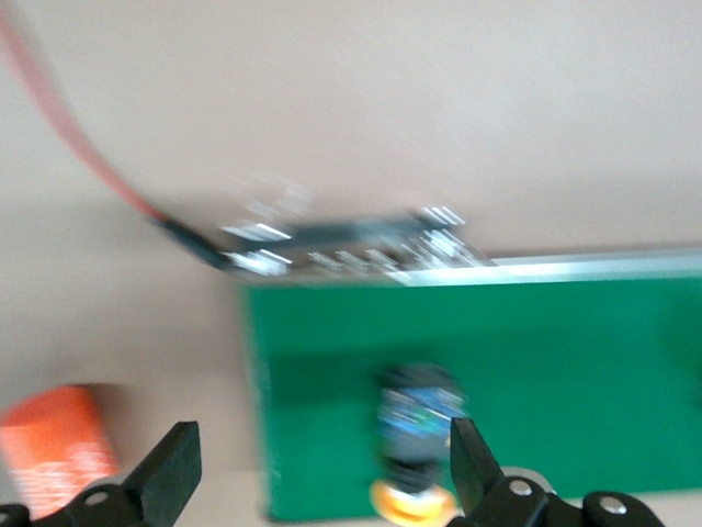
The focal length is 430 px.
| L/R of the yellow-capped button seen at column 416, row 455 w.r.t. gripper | right |
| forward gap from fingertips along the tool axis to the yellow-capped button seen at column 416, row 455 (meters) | 0.07 |
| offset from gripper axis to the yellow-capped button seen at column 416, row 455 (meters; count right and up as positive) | (0.04, -0.05) |
